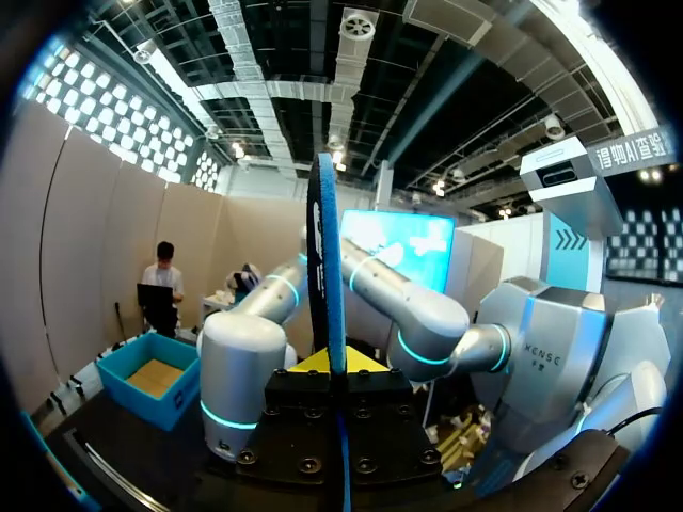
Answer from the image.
Determine whether the point at (472, 220) is positioned at a distance of less than 9 metres from the camera.
=> Yep.
Given the point at (426, 110) and the point at (156, 284), return the one closer to the camera. Tell me briefly.
=> The point at (156, 284), by the look of it.
camera to the point at (253, 202) distance pls
Tell me briefly.
=> It's about 2.55 metres away.
